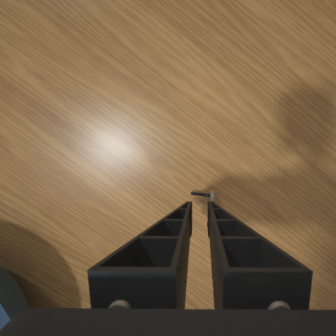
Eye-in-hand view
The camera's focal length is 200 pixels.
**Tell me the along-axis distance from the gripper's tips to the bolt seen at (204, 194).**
1.7 cm

